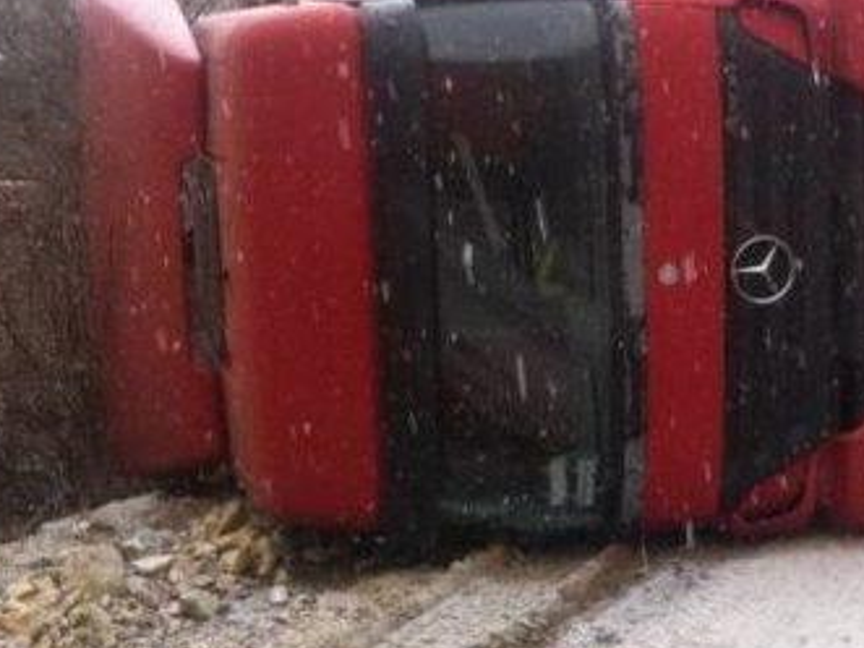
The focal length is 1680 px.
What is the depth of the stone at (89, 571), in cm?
398.4
